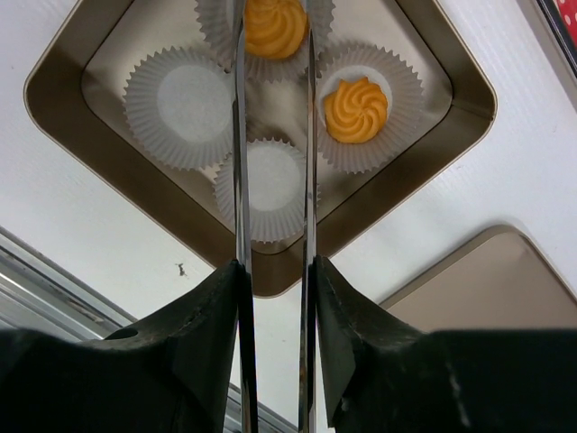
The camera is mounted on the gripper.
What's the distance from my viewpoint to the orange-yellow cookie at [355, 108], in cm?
22.1 cm, roughly.

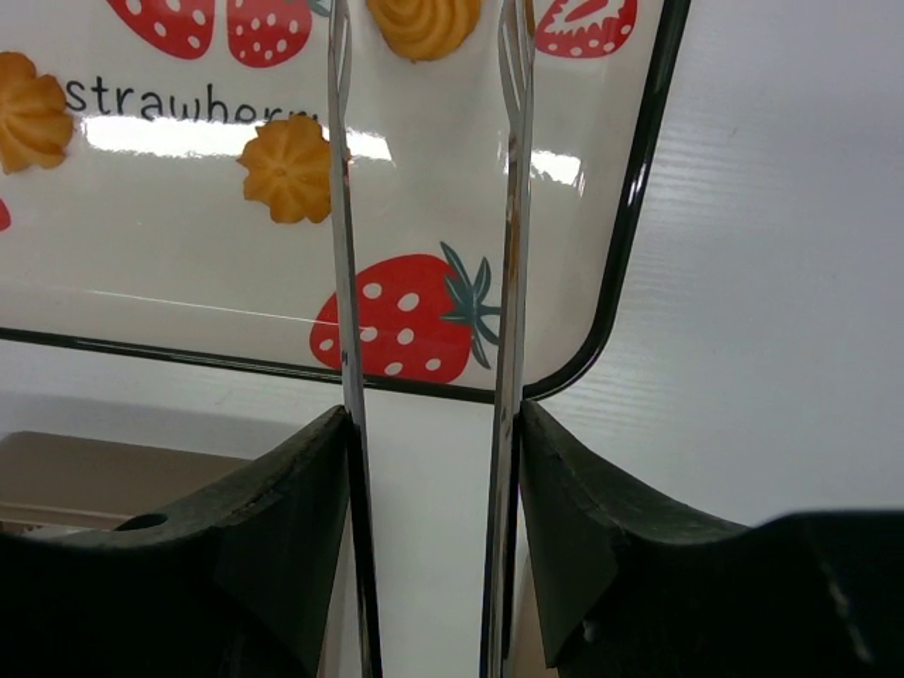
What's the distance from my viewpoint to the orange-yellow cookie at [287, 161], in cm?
22.6 cm, roughly.

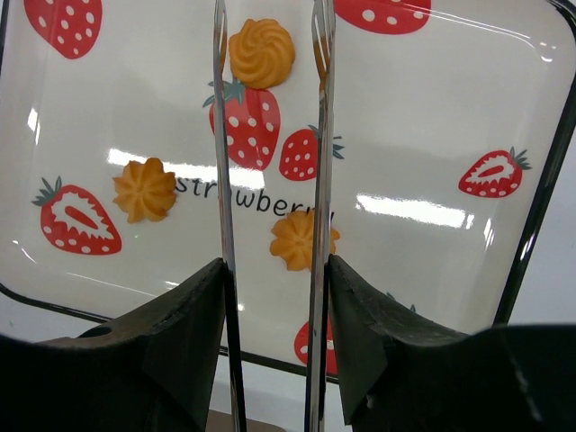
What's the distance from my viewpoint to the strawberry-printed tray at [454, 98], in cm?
22.4 cm, roughly.

